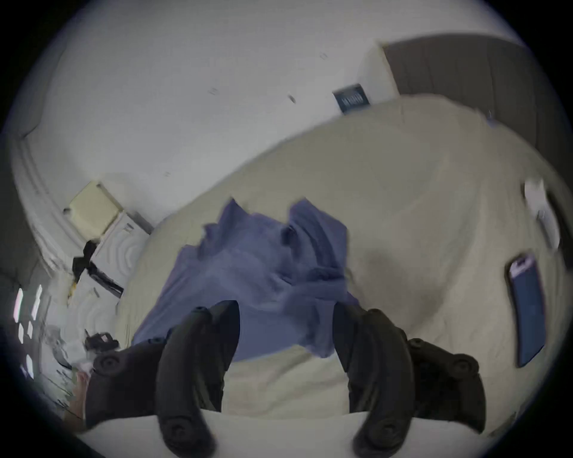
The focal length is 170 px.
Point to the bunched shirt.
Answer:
(264,273)

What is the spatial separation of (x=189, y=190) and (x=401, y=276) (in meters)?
1.304

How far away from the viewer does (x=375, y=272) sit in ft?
0.686

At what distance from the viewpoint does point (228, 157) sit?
3.136ft

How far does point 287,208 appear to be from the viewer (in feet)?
1.324

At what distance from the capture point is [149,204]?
1148mm

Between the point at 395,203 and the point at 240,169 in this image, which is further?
the point at 240,169

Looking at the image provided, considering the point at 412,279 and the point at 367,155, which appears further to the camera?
the point at 367,155

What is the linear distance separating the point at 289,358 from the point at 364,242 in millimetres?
205

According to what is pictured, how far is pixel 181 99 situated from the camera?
66.0cm

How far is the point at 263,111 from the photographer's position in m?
0.782

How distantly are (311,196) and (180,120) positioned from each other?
3.202 ft

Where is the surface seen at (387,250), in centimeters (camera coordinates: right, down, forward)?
(14.6, 3.1, 21.7)

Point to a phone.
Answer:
(527,309)

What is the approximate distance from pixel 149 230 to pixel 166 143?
945 mm

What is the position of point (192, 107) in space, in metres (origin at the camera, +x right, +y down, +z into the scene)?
(-0.538, -0.700, 0.711)

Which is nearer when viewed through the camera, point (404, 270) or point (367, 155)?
point (404, 270)

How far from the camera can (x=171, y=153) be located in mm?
885

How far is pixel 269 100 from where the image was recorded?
742 mm
